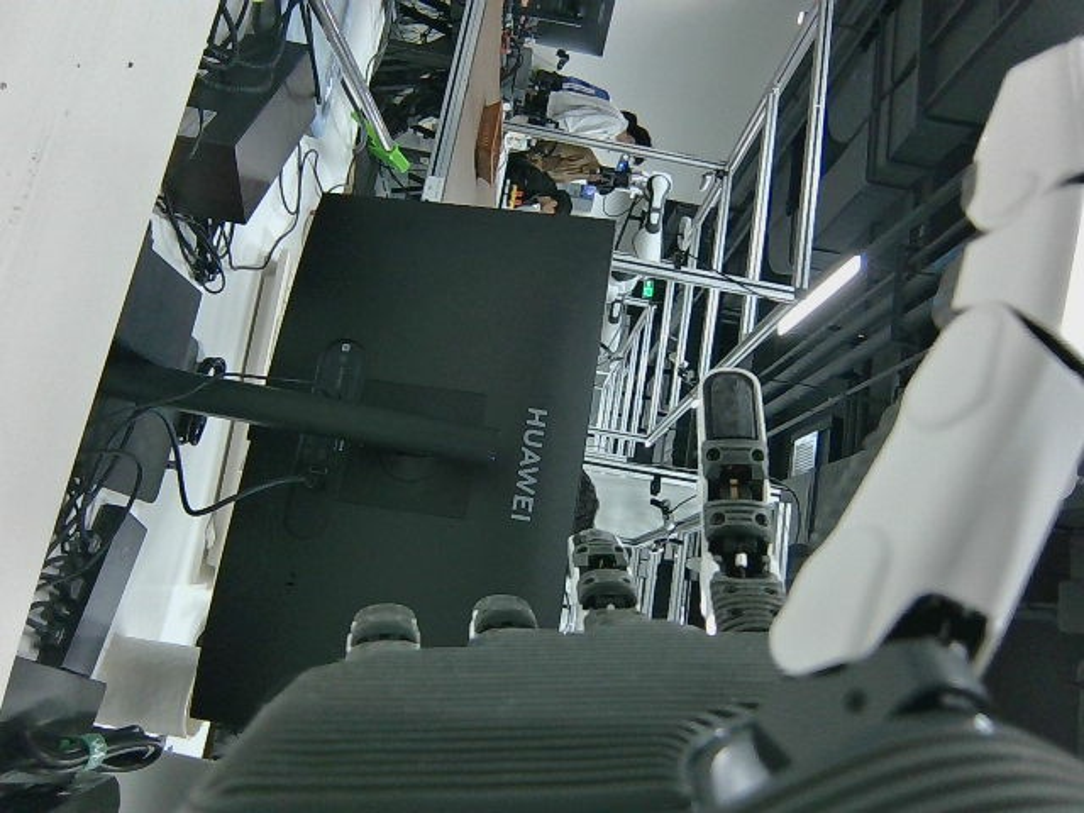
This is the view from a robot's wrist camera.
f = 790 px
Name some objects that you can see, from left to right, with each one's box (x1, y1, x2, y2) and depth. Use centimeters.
black cable: [17, 727, 164, 774], 60.9 cm
black cable: [156, 193, 225, 295], 75.2 cm
black box: [163, 42, 315, 224], 66.8 cm
black computer monitor: [193, 195, 613, 725], 75.4 cm
black cable: [196, 0, 300, 95], 75.2 cm

